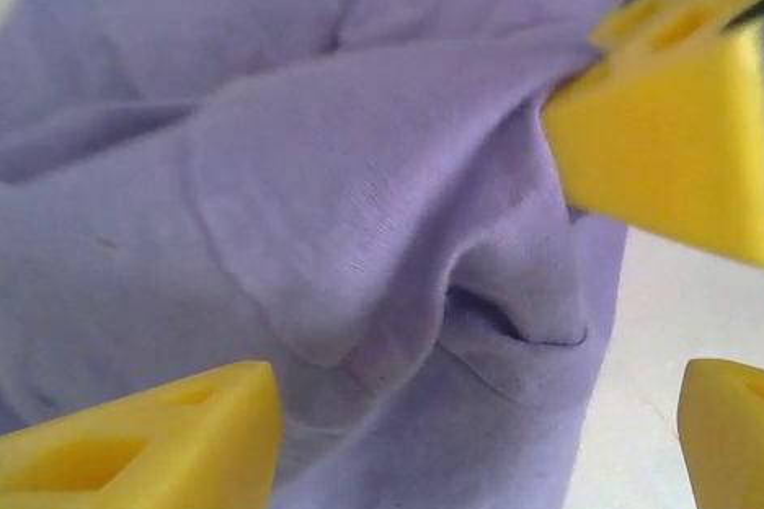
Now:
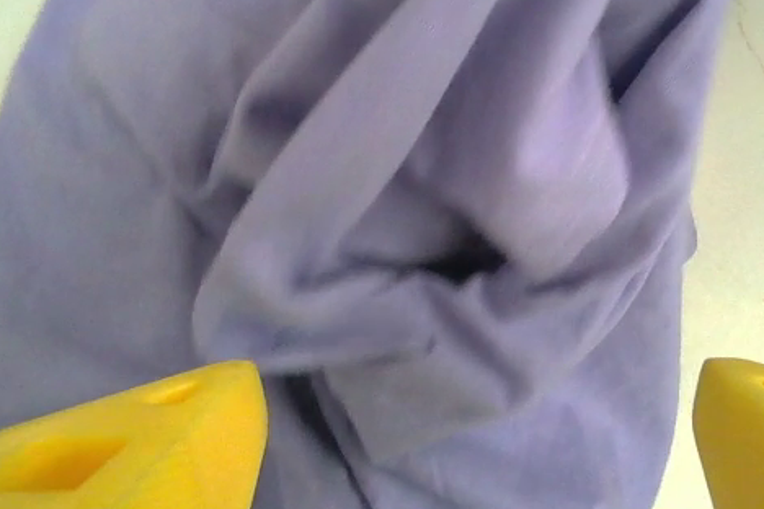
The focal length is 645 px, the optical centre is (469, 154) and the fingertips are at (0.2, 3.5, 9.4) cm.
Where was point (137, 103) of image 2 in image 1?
[149, 74]
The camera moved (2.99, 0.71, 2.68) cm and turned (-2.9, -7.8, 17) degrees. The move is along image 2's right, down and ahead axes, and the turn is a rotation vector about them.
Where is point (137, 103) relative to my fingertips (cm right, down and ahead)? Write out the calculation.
Match in image 1: (149, 74)
Lens distortion: small
Without the rotation = (149, 74) rotated by (2.9, 7.8, -17) degrees = (237, 126)
Parallax in x = 237 - 137 = 100 px
Pixels from centre = 237 - 469 = -232 px
Depth = (focal length * move right - pixels from centre * move ahead) / parallax = (645 * 2.99 - (-232) * 2.68) / 100 = (1928.55 - (-621.76)) / 100 = 2550.31 / 100 = 25.5 cm
Right of the camera = (x - centre x) * depth / focal length = (137 - 469) * 25.5 / 645 = -13.1 cm
Down from the camera = (y - centre y) * depth / focal length = (103 - 154) * 25.5 / 645 = -2.0 cm
Offset = (right, down, depth) - fingertips = (-13.1, -2.0, 25.5) - (0.2, 3.5, 9.4) = (-13.3, -5.5, 16.1) cm
Between the fingers? no
